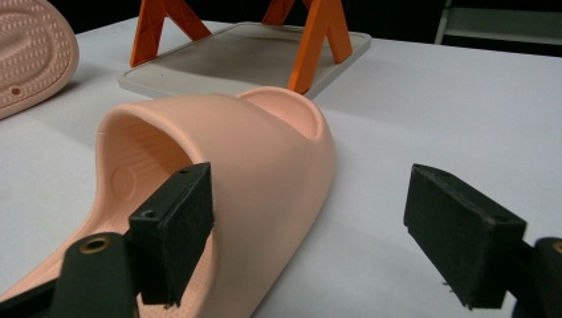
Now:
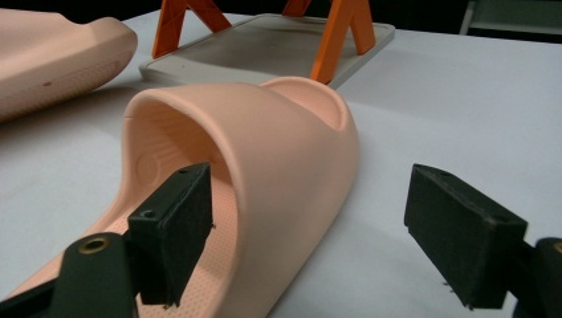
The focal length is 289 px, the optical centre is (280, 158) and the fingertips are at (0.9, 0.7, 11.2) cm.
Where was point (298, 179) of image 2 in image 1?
[274, 188]
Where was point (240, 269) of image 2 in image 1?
[219, 274]
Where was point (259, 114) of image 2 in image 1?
[233, 127]
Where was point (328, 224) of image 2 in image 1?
[307, 229]
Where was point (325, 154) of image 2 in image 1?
[300, 164]
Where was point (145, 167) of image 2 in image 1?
[120, 180]
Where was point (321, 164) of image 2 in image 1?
[297, 174]
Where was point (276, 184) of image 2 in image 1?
[253, 194]
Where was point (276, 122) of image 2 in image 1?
[251, 134]
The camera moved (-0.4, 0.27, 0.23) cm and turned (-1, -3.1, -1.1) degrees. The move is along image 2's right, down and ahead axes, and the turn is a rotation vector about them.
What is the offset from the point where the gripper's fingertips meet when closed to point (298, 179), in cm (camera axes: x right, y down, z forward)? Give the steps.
Same point in image 1: (274, 188)
Lens distortion: small
Without the rotation = (274, 188) rotated by (1, 3.1, 1.1) degrees = (289, 183)
Parallax in x = 289 - 298 = -9 px, too small to triangulate
Depth: about 12.8 cm
Right of the camera = (x - centre x) * depth / focal length = (298 - 280) * 12.8 / 289 = 0.8 cm
Down from the camera = (y - centre y) * depth / focal length = (179 - 158) * 12.8 / 289 = 0.9 cm
Offset = (right, down, depth) - fingertips = (0.8, 0.9, 12.8) - (0.9, 0.7, 11.2) = (-0.1, 0.2, 1.6) cm
Between the fingers? maybe
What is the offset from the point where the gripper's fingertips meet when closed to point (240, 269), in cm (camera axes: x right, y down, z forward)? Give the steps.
Same point in image 1: (219, 274)
Lens distortion: small
Without the rotation = (219, 274) rotated by (1, 3.1, 1.1) degrees = (233, 266)
Parallax in x = 233 - 240 = -7 px, too small to triangulate
Depth: about 10.4 cm
Right of the camera = (x - centre x) * depth / focal length = (240 - 280) * 10.4 / 289 = -1.4 cm
Down from the camera = (y - centre y) * depth / focal length = (269 - 158) * 10.4 / 289 = 4.0 cm
Offset = (right, down, depth) - fingertips = (-1.4, 4.0, 10.4) - (0.9, 0.7, 11.2) = (-2.3, 3.3, -0.8) cm
Between the fingers? no
